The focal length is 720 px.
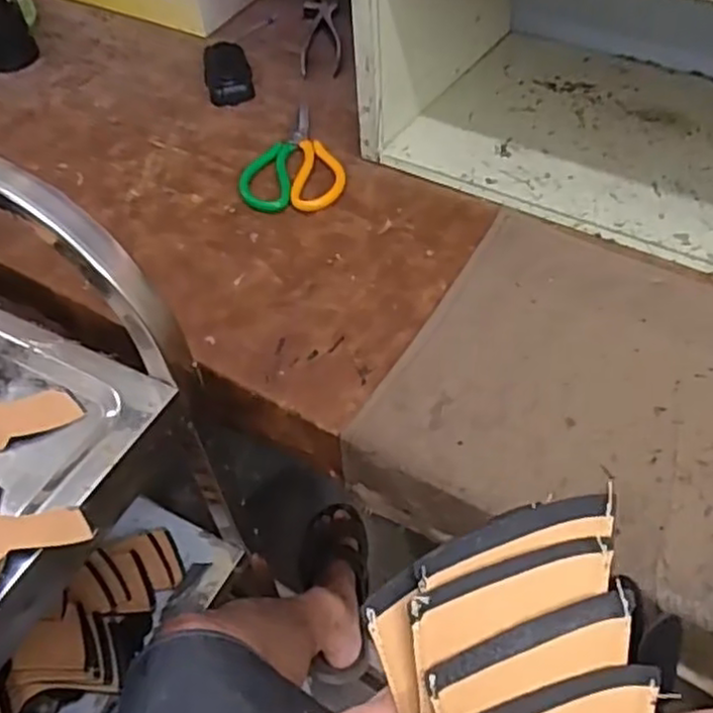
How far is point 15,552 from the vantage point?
0.44 metres

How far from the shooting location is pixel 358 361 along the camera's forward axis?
0.58 meters

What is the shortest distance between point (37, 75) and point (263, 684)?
2.447 ft

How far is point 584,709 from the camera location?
0.23m

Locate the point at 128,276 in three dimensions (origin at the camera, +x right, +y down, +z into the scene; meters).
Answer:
(-0.150, -0.053, 0.476)

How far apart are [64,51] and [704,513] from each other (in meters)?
0.89

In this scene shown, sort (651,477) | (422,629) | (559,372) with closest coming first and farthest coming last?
1. (422,629)
2. (651,477)
3. (559,372)

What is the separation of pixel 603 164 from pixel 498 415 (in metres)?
0.32

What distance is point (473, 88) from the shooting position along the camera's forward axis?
2.608 ft

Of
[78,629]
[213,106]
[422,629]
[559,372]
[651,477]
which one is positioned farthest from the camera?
[213,106]

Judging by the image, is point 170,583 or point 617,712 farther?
point 170,583

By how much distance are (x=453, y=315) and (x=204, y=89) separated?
447 millimetres

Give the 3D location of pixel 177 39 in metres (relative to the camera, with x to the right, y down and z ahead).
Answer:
(-0.227, -0.401, 0.914)

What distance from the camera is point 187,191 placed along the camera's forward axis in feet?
2.37

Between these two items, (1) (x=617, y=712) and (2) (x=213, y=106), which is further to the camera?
(2) (x=213, y=106)

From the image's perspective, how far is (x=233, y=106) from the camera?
2.688 feet

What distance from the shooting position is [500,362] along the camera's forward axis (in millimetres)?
567

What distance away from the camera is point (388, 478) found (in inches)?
20.61

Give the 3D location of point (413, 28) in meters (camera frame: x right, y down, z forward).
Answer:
(0.055, -0.314, 0.689)

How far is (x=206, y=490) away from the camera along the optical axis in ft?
2.16

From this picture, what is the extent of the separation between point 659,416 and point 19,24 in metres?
0.83

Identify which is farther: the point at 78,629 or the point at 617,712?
the point at 78,629

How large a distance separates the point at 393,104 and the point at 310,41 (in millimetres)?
236
